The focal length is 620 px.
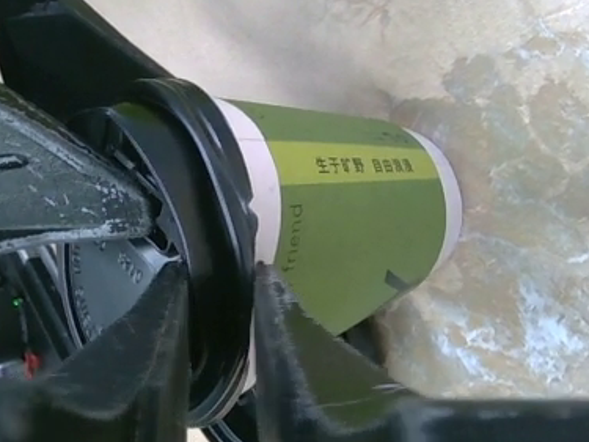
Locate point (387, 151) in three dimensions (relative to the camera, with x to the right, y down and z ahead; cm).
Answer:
(2.7, -2.1, 18.9)

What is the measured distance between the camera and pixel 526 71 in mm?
197

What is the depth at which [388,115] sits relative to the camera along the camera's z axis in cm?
23.6

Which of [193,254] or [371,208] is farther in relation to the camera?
[371,208]

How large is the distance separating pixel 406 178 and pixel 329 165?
0.117ft

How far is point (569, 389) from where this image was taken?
3.6cm

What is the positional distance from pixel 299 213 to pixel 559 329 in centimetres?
10.3

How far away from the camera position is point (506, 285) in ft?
0.696

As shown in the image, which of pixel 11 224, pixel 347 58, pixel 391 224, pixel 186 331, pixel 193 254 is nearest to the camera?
pixel 186 331

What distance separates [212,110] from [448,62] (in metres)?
0.106

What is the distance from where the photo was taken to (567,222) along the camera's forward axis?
0.195 metres

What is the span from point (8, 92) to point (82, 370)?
0.091 metres

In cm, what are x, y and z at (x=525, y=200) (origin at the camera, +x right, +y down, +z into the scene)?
(7.3, -0.7, 20.4)

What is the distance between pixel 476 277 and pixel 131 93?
0.437 ft

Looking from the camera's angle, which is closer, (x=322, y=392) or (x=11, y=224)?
(x=322, y=392)

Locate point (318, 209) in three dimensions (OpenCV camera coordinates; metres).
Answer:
(0.006, -0.003, 0.154)

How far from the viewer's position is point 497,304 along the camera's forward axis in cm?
21.5

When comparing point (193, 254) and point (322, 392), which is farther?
point (193, 254)

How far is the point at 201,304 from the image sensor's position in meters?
0.130

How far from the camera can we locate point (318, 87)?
260 millimetres

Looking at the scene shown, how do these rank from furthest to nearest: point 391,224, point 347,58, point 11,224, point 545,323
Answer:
point 347,58 > point 545,323 > point 391,224 > point 11,224

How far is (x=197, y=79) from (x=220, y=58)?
0.074 feet

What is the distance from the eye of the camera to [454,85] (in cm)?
21.5
